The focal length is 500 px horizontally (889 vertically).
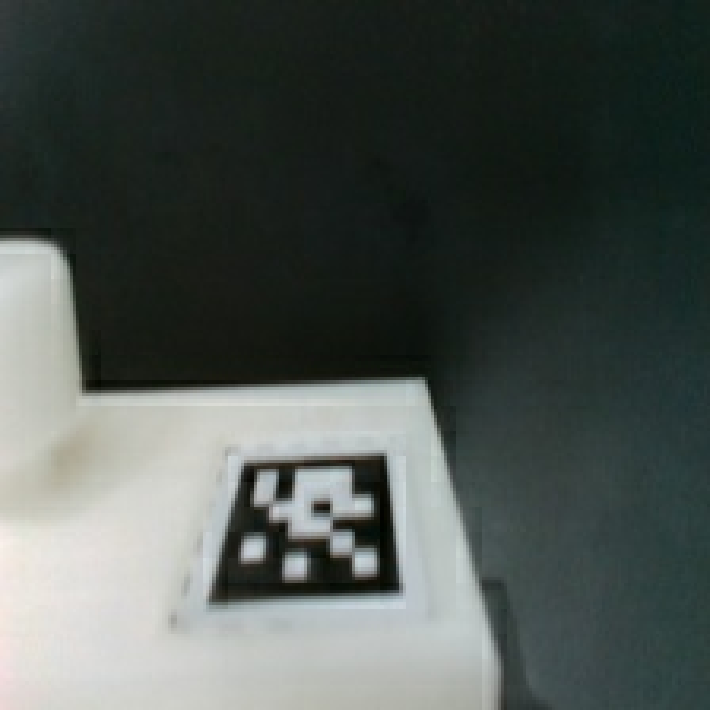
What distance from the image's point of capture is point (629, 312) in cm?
9.7

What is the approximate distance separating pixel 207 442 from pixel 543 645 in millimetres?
77

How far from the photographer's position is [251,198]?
0.089m

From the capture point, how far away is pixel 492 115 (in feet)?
0.292

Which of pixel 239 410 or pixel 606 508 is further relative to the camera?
pixel 606 508

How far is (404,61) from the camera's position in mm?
87

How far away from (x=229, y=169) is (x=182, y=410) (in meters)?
0.025

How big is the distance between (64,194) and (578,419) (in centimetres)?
9.9

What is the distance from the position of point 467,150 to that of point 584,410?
3.9 centimetres

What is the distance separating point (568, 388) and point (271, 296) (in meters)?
0.059

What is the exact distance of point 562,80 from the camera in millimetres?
89

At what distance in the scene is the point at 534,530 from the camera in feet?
0.343

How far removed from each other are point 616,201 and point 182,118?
79mm

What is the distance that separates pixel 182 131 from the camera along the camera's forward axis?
0.087 metres

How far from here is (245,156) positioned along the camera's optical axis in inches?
3.46

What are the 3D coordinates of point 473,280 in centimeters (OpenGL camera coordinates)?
(2.1, 0.7, -9.4)

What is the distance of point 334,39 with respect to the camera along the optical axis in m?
0.085

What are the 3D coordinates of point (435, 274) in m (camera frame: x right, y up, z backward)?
(0.014, 0.008, -0.094)

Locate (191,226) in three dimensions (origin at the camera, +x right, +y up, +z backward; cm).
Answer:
(-3.0, 1.2, -9.0)
